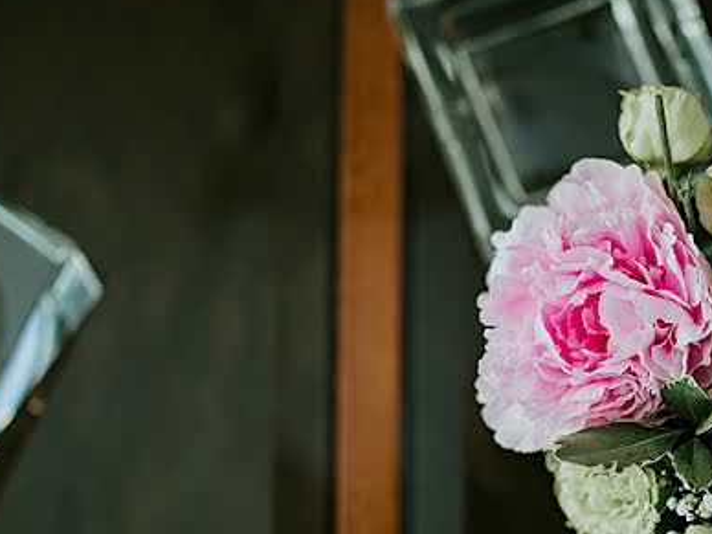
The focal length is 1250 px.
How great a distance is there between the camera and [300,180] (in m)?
0.68

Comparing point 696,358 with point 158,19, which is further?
point 158,19

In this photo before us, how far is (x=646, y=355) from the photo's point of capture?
0.37 meters

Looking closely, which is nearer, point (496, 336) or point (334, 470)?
point (496, 336)

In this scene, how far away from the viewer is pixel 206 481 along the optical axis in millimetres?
666

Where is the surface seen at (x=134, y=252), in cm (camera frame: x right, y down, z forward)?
(-12, -1, 69)

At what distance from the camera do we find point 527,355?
0.39 meters

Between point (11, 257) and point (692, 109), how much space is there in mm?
396

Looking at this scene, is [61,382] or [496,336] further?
[61,382]

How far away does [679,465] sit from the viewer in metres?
0.40

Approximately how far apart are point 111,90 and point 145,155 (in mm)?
40

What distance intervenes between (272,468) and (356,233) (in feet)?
0.43

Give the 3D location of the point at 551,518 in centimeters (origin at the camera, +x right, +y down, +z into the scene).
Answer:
(10, 13, 64)

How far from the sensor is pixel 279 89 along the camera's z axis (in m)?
0.69

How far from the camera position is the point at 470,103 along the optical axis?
0.68m

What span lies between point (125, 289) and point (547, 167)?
0.77ft

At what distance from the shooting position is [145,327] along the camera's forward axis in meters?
0.68

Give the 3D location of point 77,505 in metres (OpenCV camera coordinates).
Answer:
(-0.14, 0.13, 0.67)

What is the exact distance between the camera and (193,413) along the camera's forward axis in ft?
2.20

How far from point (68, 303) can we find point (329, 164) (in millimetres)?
155

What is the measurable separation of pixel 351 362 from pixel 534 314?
28cm
